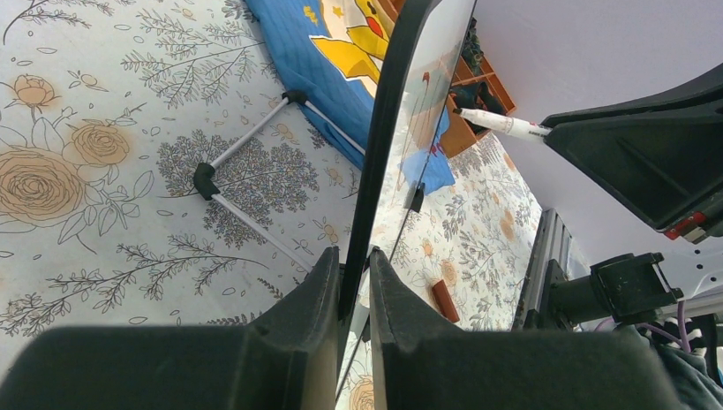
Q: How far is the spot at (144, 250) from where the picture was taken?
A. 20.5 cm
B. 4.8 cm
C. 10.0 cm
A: A
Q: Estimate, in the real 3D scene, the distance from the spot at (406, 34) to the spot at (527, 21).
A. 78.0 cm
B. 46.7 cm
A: A
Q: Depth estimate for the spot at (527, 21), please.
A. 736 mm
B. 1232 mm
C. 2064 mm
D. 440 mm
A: A
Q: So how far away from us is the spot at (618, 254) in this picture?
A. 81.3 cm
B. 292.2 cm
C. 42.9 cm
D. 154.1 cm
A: A
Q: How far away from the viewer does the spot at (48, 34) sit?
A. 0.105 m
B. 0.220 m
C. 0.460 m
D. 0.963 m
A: B
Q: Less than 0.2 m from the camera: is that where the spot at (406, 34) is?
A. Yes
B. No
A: A
